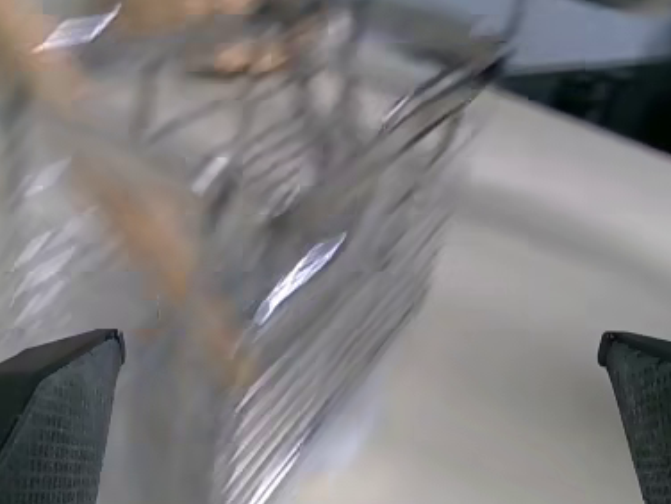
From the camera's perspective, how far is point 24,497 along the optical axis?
65mm

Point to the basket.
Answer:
[300, 229]

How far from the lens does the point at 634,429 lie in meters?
0.095

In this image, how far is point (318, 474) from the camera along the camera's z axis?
256mm

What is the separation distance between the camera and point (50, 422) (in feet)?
0.240

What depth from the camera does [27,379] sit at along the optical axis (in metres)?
0.072

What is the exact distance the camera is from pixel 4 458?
62 millimetres

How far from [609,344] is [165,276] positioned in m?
0.085

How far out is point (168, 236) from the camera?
0.460 ft

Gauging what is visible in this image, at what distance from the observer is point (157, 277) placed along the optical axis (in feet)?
0.469

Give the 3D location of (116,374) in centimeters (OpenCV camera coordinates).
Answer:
(-3.2, 1.8, 10.1)

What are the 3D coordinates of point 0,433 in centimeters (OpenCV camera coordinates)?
(-3.2, 1.7, 6.4)
